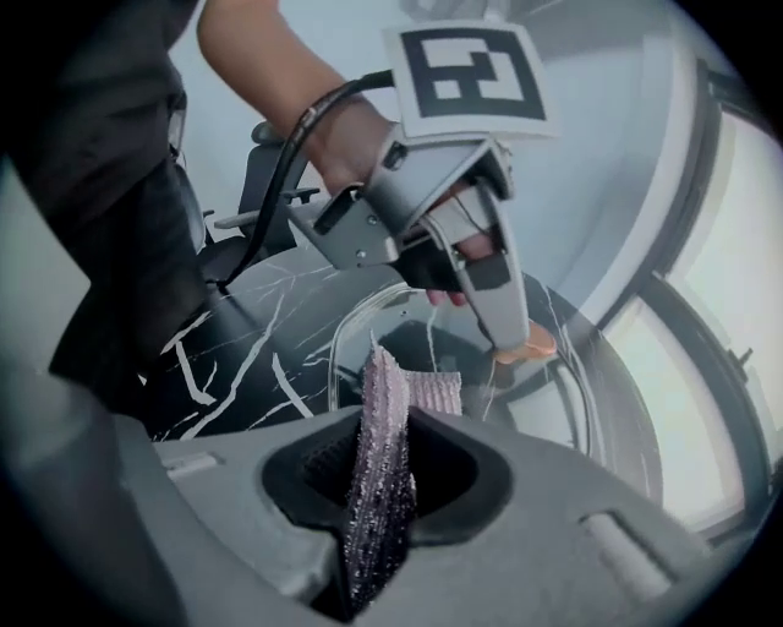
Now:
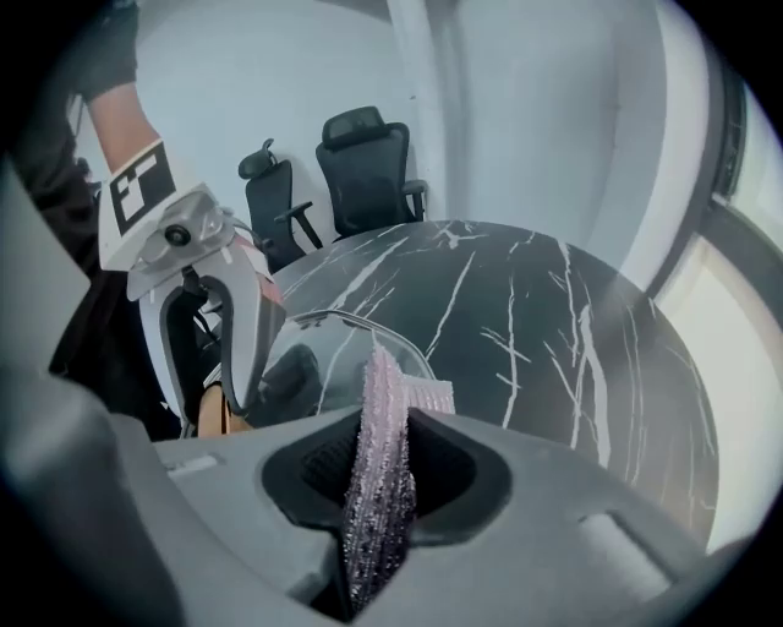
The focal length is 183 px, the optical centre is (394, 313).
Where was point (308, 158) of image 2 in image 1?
hidden
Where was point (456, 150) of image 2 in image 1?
hidden
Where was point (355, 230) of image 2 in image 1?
hidden
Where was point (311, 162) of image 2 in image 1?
hidden
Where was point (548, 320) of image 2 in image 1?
[547, 326]
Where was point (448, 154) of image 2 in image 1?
hidden
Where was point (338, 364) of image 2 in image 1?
[434, 330]
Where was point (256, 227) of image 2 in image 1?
[248, 193]
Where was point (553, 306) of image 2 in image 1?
[547, 320]
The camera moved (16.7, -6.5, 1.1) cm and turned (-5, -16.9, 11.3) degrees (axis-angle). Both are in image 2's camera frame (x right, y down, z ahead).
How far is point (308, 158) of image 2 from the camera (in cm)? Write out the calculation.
Match in image 1: hidden, so can't triangulate
Estimated depth ≈ 82.4 cm
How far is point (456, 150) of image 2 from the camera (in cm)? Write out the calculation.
Match in image 1: hidden, so can't triangulate
Estimated depth ≈ 59.9 cm
